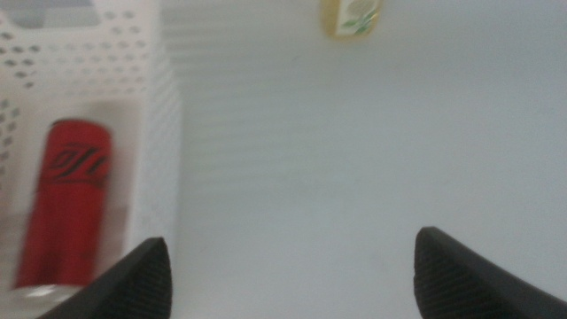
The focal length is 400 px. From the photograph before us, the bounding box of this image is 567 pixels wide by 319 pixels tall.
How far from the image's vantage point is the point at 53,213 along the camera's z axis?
28.5 centimetres

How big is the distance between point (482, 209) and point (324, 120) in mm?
177

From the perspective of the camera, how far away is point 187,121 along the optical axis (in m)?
0.436

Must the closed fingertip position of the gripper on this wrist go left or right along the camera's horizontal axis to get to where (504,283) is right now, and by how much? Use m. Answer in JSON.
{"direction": "right", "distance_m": 0.042}

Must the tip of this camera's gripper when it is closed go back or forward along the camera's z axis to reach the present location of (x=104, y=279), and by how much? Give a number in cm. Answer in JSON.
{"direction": "back", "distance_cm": 2.8}

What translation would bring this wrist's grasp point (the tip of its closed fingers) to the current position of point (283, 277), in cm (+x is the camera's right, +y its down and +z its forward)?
(-0.5, 7.4, 23.7)

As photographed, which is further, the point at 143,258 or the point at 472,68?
the point at 472,68

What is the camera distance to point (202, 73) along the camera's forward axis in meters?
0.470

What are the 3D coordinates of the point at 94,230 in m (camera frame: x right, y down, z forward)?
(-0.147, 0.055, 0.311)

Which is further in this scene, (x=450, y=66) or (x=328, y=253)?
(x=450, y=66)

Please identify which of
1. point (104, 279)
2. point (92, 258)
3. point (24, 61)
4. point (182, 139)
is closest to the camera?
point (104, 279)

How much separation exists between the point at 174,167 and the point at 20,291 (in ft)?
0.482

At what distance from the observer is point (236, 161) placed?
413 mm

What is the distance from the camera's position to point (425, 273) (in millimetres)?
112

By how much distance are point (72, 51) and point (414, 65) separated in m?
0.353

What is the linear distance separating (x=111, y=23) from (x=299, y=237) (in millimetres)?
241

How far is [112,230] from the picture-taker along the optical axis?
35.1 centimetres

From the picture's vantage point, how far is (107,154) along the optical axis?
353mm

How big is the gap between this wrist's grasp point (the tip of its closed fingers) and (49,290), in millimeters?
233

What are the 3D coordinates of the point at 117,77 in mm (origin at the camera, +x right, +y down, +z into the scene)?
(-156, -76, 376)

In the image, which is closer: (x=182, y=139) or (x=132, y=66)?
(x=132, y=66)

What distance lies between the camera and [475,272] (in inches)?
3.52

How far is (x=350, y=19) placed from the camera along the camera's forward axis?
0.429 meters

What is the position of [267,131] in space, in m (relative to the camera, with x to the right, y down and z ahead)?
(-0.018, -0.030, 0.429)

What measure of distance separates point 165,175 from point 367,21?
10.78 inches

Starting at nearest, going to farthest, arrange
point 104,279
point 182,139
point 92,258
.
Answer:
point 104,279 → point 92,258 → point 182,139

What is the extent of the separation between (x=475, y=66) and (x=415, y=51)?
0.068m
